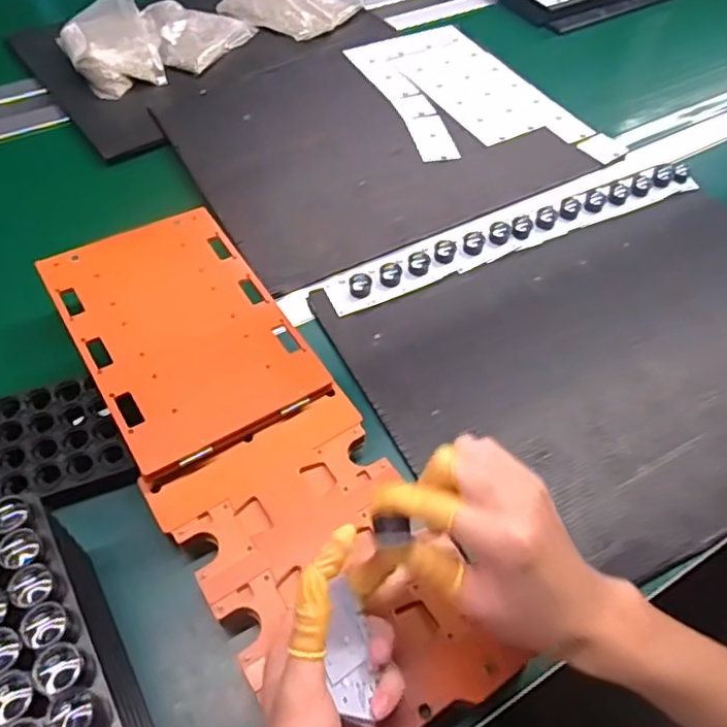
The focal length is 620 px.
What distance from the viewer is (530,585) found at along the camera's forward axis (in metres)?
0.320

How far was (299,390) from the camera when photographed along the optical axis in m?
0.488

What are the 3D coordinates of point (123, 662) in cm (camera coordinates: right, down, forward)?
(-15.9, 19.5, 41.0)

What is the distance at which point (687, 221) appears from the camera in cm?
66.6

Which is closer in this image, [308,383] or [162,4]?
[308,383]

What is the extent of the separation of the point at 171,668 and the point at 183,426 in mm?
162

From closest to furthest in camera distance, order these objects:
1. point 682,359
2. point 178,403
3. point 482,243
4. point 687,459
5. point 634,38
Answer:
point 178,403, point 687,459, point 682,359, point 482,243, point 634,38

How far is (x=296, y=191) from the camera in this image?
0.687 m

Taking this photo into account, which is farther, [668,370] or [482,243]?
[482,243]

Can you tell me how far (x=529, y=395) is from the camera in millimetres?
549

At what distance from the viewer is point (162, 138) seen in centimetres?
72.9

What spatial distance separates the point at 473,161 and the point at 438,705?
579mm

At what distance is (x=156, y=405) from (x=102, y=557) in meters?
0.118

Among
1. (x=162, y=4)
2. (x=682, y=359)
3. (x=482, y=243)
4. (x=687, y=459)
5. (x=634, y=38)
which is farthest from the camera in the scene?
(x=634, y=38)

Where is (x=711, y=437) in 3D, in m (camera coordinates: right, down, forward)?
(0.289, 0.060, 0.528)

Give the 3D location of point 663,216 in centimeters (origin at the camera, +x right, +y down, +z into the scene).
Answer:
(32.6, -16.3, 67.9)

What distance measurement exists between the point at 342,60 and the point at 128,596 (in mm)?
723

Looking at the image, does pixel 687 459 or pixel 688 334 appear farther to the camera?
pixel 688 334

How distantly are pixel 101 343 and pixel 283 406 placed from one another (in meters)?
0.155

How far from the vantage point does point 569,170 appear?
739 mm

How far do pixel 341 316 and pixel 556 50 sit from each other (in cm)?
106.5

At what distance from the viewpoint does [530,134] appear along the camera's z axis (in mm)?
769

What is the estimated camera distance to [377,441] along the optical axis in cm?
51.6
